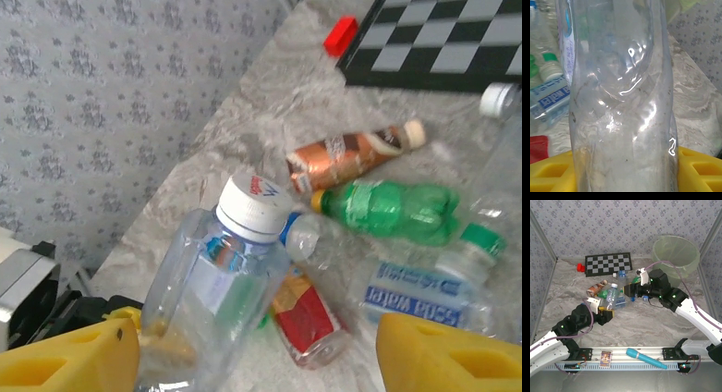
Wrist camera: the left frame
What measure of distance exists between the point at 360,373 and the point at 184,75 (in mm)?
598

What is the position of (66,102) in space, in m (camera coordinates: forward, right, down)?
(0.589, -0.324, -0.154)

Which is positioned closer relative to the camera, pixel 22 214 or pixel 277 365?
pixel 277 365

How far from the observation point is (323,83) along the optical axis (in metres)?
0.58

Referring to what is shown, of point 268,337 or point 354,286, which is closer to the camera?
point 354,286

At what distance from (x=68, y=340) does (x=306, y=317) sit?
296 mm

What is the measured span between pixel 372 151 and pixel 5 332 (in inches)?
14.90

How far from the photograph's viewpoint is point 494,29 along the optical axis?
1.350ft

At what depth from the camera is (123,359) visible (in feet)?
0.28

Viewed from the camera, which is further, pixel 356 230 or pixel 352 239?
pixel 352 239

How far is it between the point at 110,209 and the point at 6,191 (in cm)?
17.8

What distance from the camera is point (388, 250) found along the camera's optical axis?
396 mm

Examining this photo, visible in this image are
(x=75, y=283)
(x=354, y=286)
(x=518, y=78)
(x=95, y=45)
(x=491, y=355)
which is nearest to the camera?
(x=491, y=355)

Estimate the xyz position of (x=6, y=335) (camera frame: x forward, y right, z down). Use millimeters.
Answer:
(166, -120, 66)

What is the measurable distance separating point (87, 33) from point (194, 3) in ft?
0.68

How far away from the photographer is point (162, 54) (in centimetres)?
66.7

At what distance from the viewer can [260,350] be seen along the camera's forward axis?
0.42m

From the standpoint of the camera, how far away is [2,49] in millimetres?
511

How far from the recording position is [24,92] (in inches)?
21.50

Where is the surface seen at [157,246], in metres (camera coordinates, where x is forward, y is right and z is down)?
(0.609, -0.176, 0.086)

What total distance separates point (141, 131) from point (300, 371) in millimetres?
515

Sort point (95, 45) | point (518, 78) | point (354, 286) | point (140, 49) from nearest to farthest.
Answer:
point (354, 286)
point (518, 78)
point (95, 45)
point (140, 49)

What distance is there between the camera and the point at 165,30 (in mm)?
653
